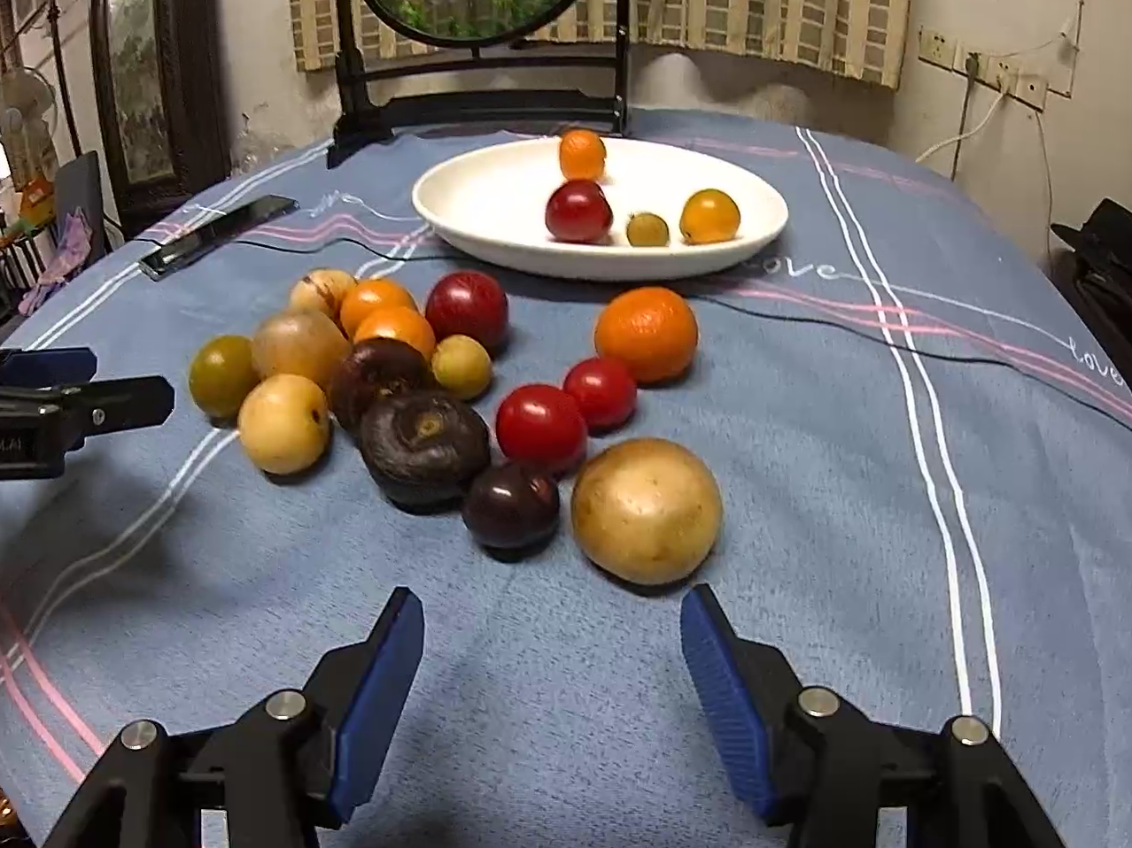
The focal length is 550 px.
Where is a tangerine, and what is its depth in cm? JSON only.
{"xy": [648, 327], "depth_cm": 21.3}
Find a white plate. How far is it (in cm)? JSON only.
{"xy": [485, 198], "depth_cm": 38.4}
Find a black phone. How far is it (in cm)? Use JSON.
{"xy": [175, 255], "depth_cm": 37.8}
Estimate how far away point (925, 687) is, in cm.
12.5
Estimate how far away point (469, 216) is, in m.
0.362
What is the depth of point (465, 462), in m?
0.177
